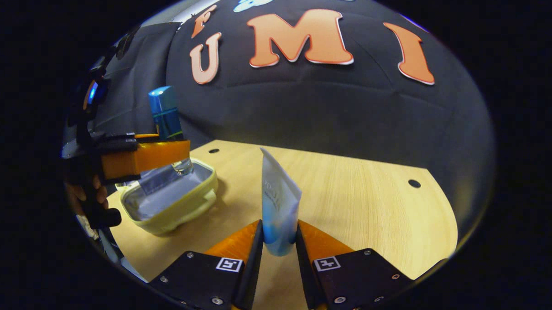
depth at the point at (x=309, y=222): 277 mm.
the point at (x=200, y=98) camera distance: 642 mm.
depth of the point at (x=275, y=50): 376 mm.
